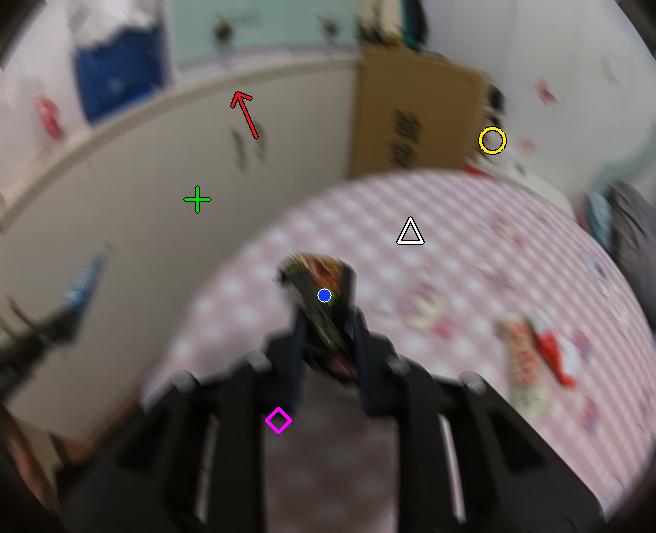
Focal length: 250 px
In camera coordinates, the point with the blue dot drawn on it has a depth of 12 centimetres.
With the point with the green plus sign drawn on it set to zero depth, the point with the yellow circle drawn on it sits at 41 centimetres.
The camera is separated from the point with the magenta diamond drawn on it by 11 centimetres.
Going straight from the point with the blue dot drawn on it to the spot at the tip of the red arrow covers 59 centimetres.
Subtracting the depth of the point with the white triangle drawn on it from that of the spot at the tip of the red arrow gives 28 centimetres.
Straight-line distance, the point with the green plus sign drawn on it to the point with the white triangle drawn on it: 55 centimetres.
